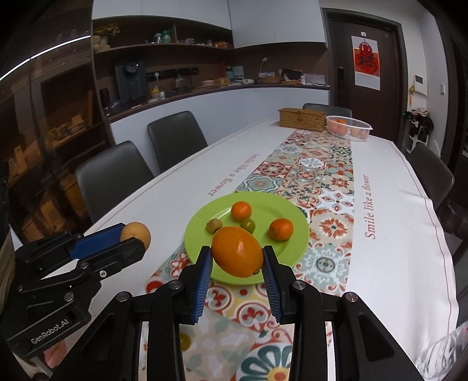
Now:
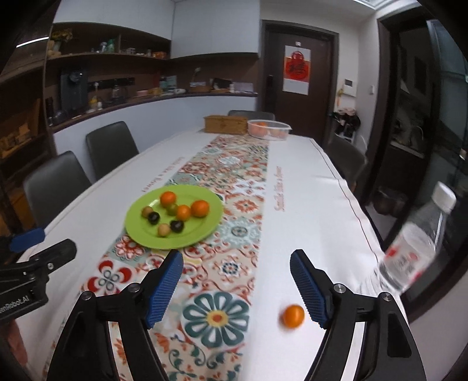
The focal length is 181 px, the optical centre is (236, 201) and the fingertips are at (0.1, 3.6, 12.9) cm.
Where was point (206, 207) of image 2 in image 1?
[290, 228]
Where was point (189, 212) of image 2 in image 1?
[266, 232]
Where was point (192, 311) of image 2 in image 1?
[252, 364]
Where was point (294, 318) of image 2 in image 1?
out of view
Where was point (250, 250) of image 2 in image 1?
[335, 292]
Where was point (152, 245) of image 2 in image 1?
[215, 274]
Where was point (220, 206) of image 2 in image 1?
[306, 228]
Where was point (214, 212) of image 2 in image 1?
[298, 235]
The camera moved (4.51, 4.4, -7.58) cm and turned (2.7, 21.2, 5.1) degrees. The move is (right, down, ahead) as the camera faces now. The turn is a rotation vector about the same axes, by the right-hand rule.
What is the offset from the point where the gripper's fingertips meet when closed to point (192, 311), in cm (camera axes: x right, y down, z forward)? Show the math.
Same point in image 1: (252, 364)
Lens distortion: too large to triangulate
Depth by eye ≈ 21.3 cm
Right of the camera ≈ -6.2 cm
Down from the camera ≈ 15.2 cm
From the fingertips = (right, down, depth) − fingertips = (-6.2, 15.2, 21.3) − (0.1, 3.6, 12.9) = (-6.3, 11.6, 8.4) cm
Between the fingers? no
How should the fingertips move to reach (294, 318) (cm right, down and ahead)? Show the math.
Same point in image 1: out of view, so can't triangulate
Depth by eye ≈ 18.8 cm
Right of the camera ≈ 7.4 cm
Down from the camera ≈ 14.9 cm
From the fingertips = (right, down, depth) − fingertips = (7.4, 14.9, 18.8) − (0.1, 3.6, 12.9) = (7.3, 11.3, 5.9) cm
Between the fingers? no
